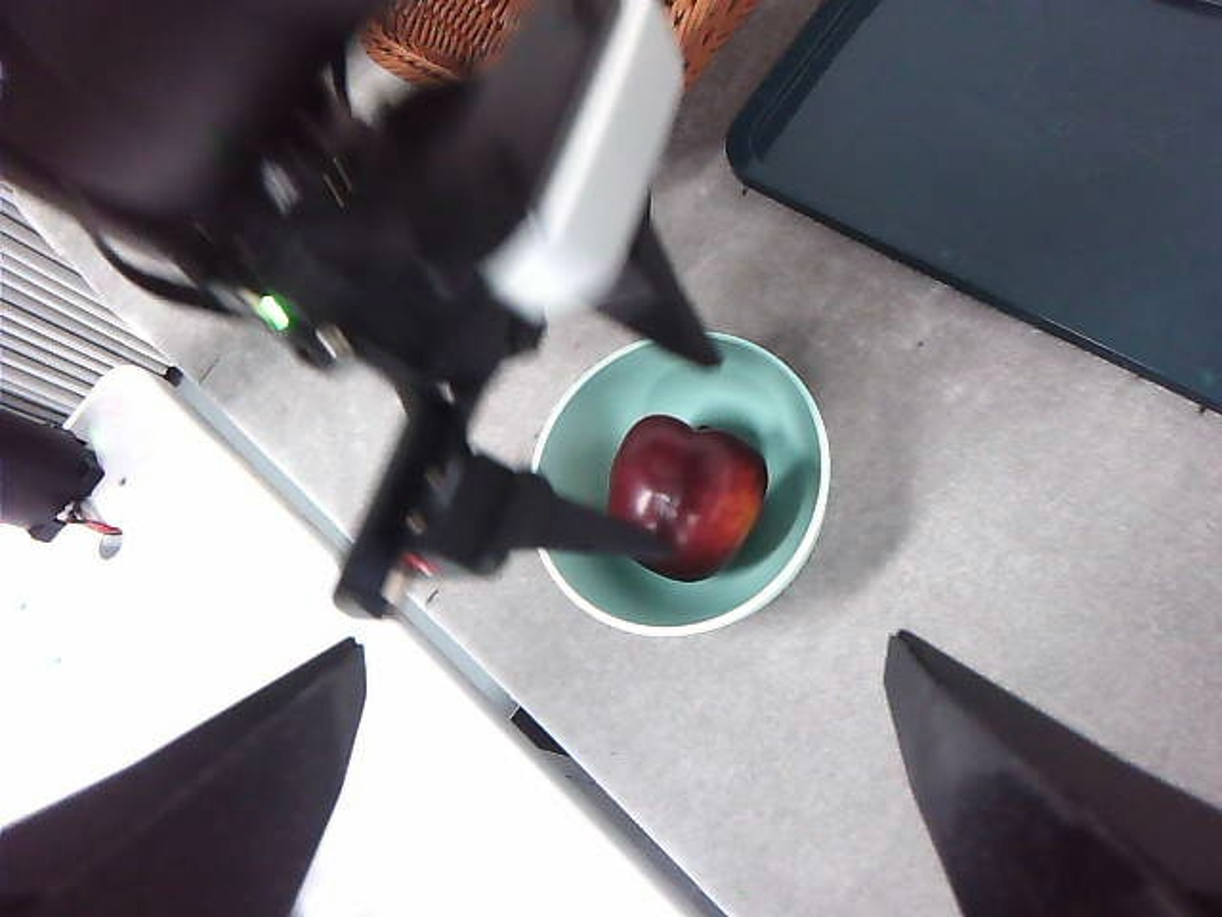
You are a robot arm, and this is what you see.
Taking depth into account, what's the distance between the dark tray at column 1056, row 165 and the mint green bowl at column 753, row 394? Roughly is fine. 16 centimetres.
